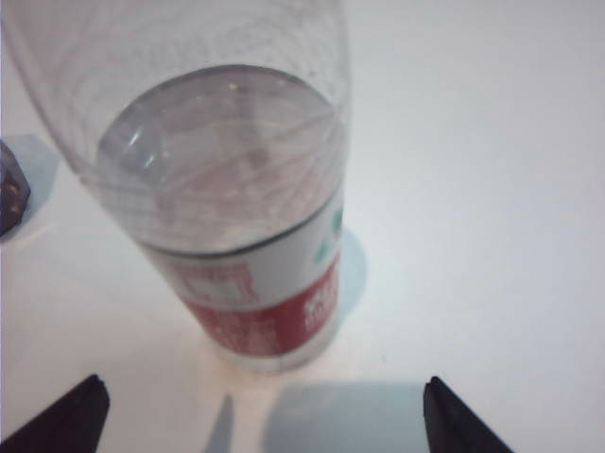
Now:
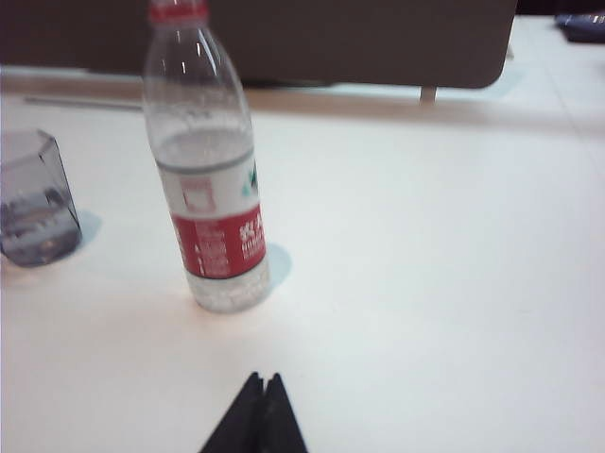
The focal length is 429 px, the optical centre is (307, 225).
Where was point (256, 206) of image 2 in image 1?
[336, 255]
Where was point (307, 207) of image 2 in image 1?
[381, 138]
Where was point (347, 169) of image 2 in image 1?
[439, 54]
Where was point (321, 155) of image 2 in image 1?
[394, 22]
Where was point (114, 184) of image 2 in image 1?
[72, 80]
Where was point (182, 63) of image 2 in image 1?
out of view
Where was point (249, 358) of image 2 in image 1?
out of view
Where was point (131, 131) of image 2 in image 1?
out of view
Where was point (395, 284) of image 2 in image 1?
[544, 318]
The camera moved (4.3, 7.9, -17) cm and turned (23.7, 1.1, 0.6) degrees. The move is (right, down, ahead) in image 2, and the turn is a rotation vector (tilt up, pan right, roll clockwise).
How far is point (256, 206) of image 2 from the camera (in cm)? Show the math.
In image 1: (336, 255)
Lens distortion: small
Without the rotation = (336, 255) rotated by (-23.7, -1.1, -0.6) degrees = (332, 450)
Parallax in y = 450 - 206 = 244 px
Pixels from centre = 450 - 225 = 225 px
Depth = (focal length * move down - pixels from centre * move ahead) / parallax = (429 * 7.9 - 225 * (-17)) / 244 = (3389.1 - (-3825)) / 244 = 7214.1 / 244 = 29.6 cm
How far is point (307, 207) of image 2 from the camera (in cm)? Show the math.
In image 1: (381, 138)
Lens distortion: small
Without the rotation = (381, 138) rotated by (-23.7, -1.1, -0.6) degrees = (373, 317)
Parallax in y = 317 - 207 = 110 px
Pixels from centre = 317 - 225 = 92 px
Depth = (focal length * move down - pixels from centre * move ahead) / parallax = (429 * 7.9 - 92 * (-17)) / 110 = (3389.1 - (-1564)) / 110 = 4953.1 / 110 = 45.0 cm
